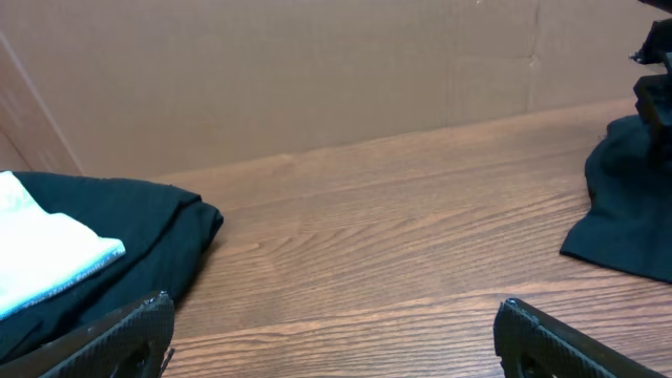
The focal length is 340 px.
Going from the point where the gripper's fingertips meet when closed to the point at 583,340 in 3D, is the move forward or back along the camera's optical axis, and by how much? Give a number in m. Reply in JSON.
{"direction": "back", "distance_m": 0.028}

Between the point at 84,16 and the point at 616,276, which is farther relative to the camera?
the point at 84,16

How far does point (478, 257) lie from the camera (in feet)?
1.07

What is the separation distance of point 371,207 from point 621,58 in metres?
0.53

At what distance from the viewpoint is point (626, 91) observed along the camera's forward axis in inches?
24.04

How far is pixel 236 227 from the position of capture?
0.44 m

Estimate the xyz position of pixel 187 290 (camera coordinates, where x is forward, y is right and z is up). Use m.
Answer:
(0.349, -0.153, -0.103)

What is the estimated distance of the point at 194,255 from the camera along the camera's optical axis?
0.34 m

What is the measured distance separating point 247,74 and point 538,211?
0.45 meters

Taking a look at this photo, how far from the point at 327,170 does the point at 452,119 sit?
0.25 metres

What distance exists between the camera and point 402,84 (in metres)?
0.57

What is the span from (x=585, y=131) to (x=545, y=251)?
0.30 metres

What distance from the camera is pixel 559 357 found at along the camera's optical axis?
7.0 centimetres

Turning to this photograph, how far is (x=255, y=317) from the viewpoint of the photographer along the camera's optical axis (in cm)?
30.4

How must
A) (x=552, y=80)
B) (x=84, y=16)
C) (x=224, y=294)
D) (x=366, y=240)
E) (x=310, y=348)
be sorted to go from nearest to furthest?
1. (x=310, y=348)
2. (x=224, y=294)
3. (x=366, y=240)
4. (x=84, y=16)
5. (x=552, y=80)

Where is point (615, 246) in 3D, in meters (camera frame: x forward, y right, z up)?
(0.306, 0.253, -0.051)

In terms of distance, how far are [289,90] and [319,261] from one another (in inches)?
12.70

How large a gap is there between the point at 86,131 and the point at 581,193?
28.84 inches

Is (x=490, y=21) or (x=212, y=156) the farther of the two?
(x=212, y=156)

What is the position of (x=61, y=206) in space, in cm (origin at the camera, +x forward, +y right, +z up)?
(37.1, -30.2, -1.8)

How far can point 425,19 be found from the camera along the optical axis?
528mm

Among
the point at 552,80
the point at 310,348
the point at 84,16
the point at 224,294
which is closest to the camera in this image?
the point at 310,348

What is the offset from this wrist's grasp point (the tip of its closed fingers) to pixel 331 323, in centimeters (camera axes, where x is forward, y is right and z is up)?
(19.1, -0.4, -7.9)

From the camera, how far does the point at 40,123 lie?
0.56 m

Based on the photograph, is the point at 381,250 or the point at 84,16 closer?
the point at 381,250

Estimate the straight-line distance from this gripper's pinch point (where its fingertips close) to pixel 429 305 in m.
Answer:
0.22

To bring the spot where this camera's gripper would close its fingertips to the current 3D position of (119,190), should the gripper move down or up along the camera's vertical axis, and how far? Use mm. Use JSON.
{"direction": "up", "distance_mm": 33}
